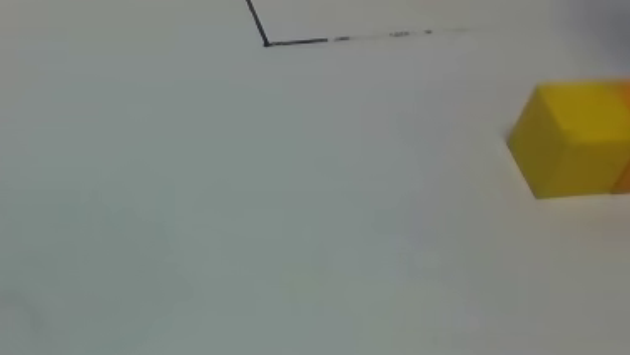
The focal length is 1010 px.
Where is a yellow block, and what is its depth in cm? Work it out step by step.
Pixel: (574, 139)
Edges: (574, 85), (578, 193)
Size in the image = √((578 − 574)² + (193 − 85)²) = 108 px
Real size ≈ 5.0 cm
Distance = focal length × real size ÷ size in the image = 1010 × 5.0 ÷ 108 = 46.8 cm
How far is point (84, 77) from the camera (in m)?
0.518
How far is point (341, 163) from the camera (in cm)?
49.1
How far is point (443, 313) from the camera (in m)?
0.441
